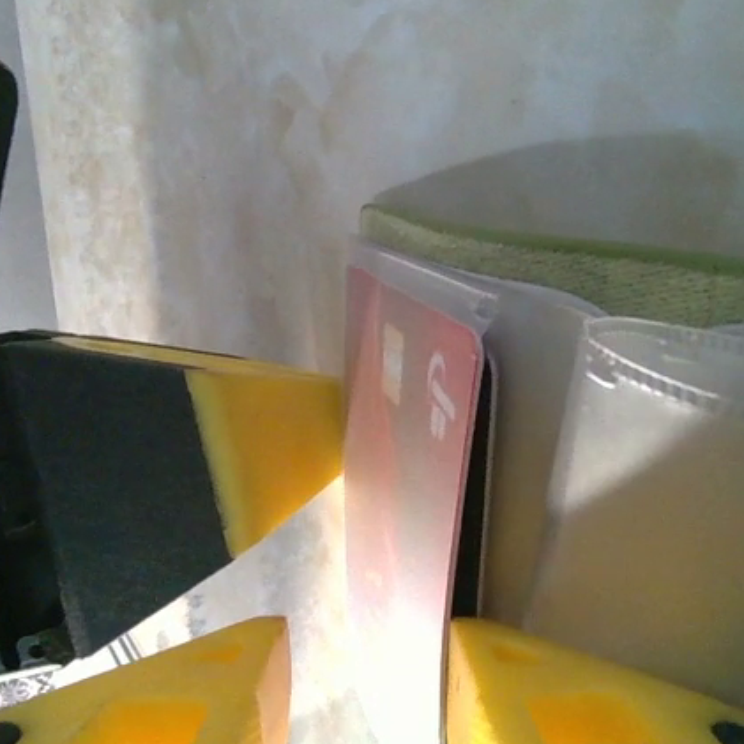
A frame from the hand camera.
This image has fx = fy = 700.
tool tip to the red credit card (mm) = 41
